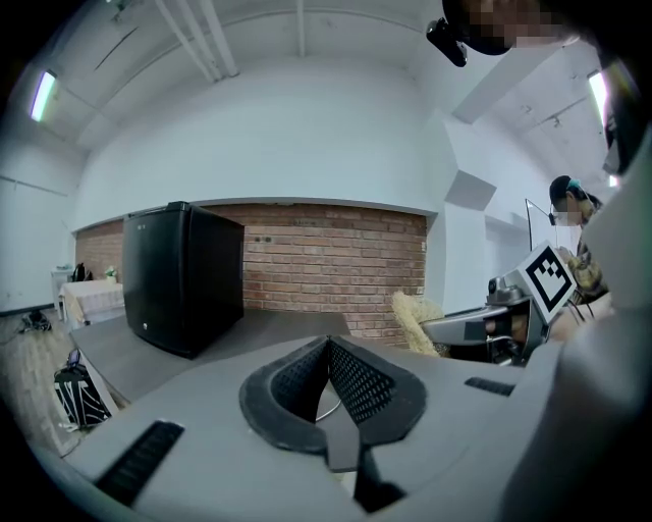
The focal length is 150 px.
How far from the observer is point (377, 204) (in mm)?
838

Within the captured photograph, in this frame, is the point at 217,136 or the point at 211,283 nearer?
the point at 211,283

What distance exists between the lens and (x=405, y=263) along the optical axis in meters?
0.963

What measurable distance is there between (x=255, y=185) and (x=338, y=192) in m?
0.477

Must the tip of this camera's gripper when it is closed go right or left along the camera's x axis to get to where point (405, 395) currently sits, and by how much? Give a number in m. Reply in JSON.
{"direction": "right", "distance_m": 0.020}

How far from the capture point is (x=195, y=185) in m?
0.758

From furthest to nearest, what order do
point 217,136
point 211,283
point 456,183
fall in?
point 217,136, point 456,183, point 211,283

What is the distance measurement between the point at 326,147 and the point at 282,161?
0.902 ft

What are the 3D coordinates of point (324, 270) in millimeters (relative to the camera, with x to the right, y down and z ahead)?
(-17, 66, 936)

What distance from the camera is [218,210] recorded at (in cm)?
90.1

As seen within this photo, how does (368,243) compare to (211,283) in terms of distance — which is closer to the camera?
(211,283)

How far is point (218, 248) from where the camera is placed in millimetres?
513

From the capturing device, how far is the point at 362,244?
949 millimetres

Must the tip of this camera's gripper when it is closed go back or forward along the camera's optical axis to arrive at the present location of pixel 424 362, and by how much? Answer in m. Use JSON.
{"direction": "back", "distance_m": 0.053}

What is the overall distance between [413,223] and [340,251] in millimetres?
547

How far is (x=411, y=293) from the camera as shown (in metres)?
0.963

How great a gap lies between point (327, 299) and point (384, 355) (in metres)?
0.885

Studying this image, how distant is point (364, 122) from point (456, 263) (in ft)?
3.575

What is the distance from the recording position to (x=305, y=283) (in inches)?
36.56

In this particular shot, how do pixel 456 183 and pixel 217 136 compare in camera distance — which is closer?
pixel 456 183

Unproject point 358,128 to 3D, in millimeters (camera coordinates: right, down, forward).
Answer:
(200, -855, 814)

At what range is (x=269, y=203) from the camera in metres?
0.917

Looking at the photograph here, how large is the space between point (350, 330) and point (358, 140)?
4.006 feet

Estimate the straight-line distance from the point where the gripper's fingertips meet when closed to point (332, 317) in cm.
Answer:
79.3

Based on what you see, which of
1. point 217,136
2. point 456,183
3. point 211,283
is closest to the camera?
point 211,283

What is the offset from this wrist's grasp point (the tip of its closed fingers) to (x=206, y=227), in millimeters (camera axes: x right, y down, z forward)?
(-418, -162, 328)

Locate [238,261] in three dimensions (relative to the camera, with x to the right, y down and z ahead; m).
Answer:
(-0.415, 0.007, 0.665)
